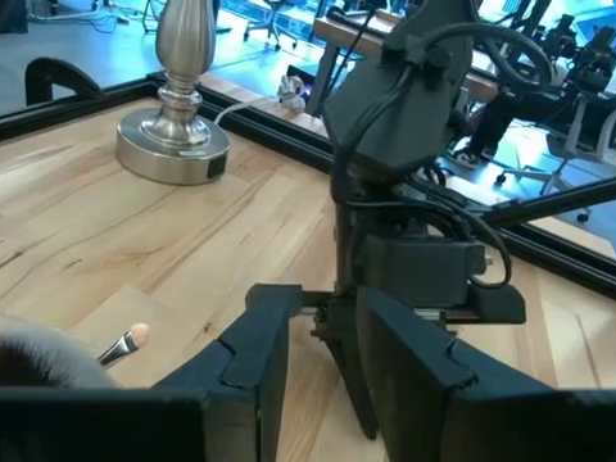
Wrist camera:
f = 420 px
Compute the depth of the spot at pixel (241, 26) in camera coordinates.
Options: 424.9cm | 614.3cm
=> 424.9cm
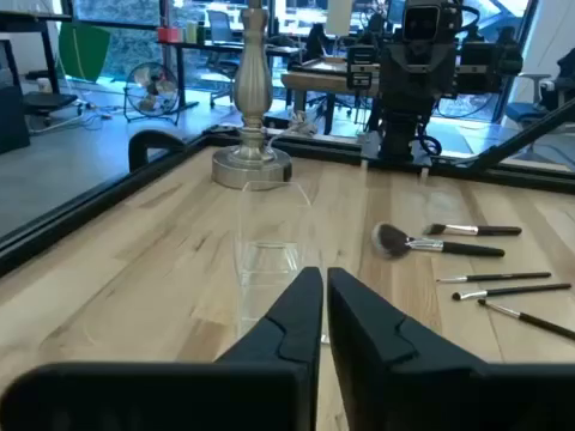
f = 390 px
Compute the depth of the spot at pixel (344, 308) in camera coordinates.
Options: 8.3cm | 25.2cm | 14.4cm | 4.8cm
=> 8.3cm
